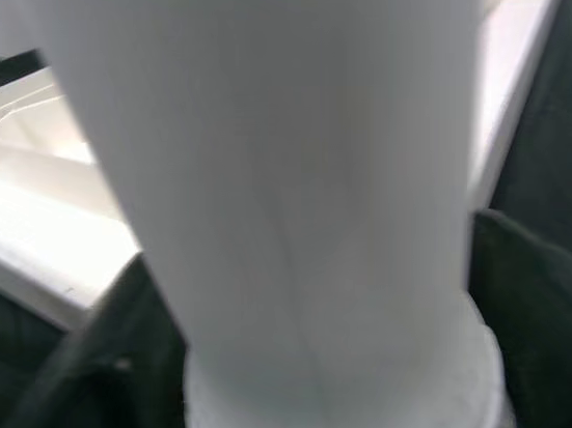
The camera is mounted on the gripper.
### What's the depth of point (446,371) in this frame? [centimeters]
6.0 cm.

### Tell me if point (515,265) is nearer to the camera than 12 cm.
Yes.

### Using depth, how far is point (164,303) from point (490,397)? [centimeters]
5.0 cm.

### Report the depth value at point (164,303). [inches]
2.5 in.

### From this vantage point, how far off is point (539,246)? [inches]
2.5 in.

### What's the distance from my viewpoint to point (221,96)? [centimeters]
4.7 cm.

